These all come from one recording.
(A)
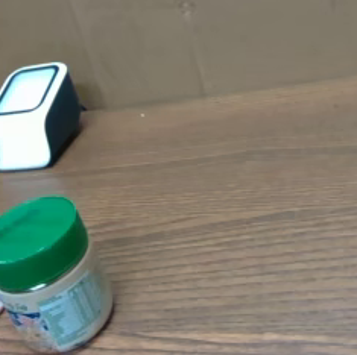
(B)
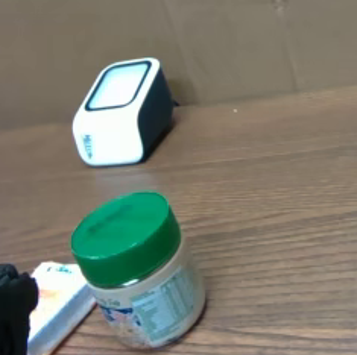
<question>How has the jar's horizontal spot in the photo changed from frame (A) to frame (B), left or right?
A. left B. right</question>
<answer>B.</answer>
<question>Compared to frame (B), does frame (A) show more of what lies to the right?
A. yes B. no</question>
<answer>A.</answer>
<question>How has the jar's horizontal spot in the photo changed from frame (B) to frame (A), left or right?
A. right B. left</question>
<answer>B.</answer>
